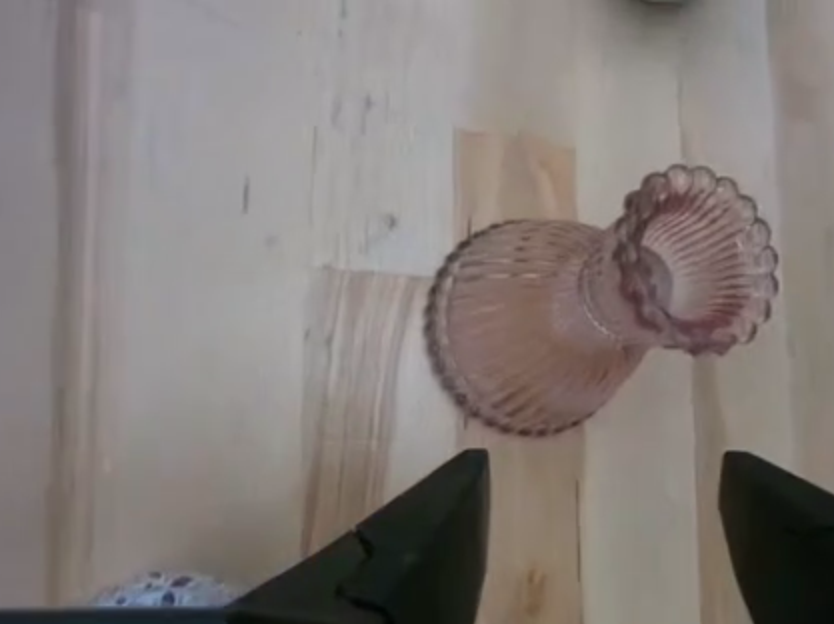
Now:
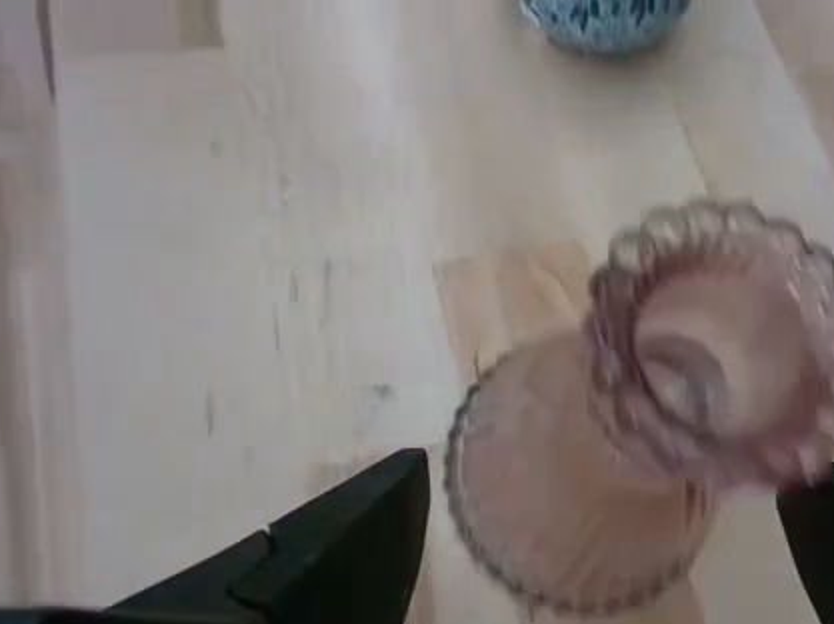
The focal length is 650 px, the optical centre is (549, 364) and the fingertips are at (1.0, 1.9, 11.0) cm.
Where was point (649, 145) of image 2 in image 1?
[648, 87]
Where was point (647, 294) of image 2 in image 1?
[654, 216]
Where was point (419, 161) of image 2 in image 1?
[461, 34]
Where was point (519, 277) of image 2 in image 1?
[518, 164]
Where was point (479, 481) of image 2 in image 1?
[457, 314]
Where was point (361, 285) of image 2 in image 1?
[391, 127]
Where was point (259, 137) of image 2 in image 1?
out of view
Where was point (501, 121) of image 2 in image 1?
[537, 22]
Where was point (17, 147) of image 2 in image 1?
out of view
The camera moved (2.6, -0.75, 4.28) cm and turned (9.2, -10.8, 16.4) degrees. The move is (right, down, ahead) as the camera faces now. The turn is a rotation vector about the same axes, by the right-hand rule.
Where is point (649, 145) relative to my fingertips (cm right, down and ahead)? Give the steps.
In image 1: (648, 87)
Lens distortion: small
With the camera's turn undone = (648, 87) rotated by (-9.2, 10.8, -16.4) degrees = (700, 162)
Disparity in x = 700 − 649 = 51 px
Pixels from centre = 700 − 549 = 151 px
Depth = (focal length × move right − pixels from centre × move ahead) ÷ disparity = (650 × 2.6 − 151 × 4.28) ÷ 51 = (1690 − 646.28) ÷ 51 = 1043.72 ÷ 51 = 20.5 cm
Right of the camera = (x − centre x) × depth ÷ focal length = (649 − 549) × 20.5 ÷ 650 = 3.2 cm
Down from the camera = (y − centre y) × depth ÷ focal length = (145 − 364) × 20.5 ÷ 650 = -6.9 cm
Offset = (right, down, depth) − fingertips = (3.2, -6.9, 20.5) − (1.0, 1.9, 11.0) = (2.2, -8.8, 9.5) cm
Between the fingers? no
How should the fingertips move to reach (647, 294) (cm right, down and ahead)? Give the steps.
In image 1: (654, 216)
Lens distortion: small
With the camera's turn undone = (654, 216) rotated by (-9.2, 10.8, -16.4) degrees = (746, 276)
Disparity in x = 746 − 647 = 99 px
Pixels from centre = 746 − 549 = 197 px
Depth = (focal length × move right − pixels from centre × move ahead) ÷ disparity = (650 × 2.6 − 197 × 4.28) ÷ 99 = (1690 − 843.16) ÷ 99 = 846.84 ÷ 99 = 8.6 cm
Right of the camera = (x − centre x) × depth ÷ focal length = (647 − 549) × 8.6 ÷ 650 = 1.3 cm
Down from the camera = (y − centre y) × depth ÷ focal length = (294 − 364) × 8.6 ÷ 650 = -0.9 cm
Offset = (right, down, depth) − fingertips = (1.3, -0.9, 8.6) − (1.0, 1.9, 11.0) = (0.3, -2.8, -2.4) cm
Between the fingers? no
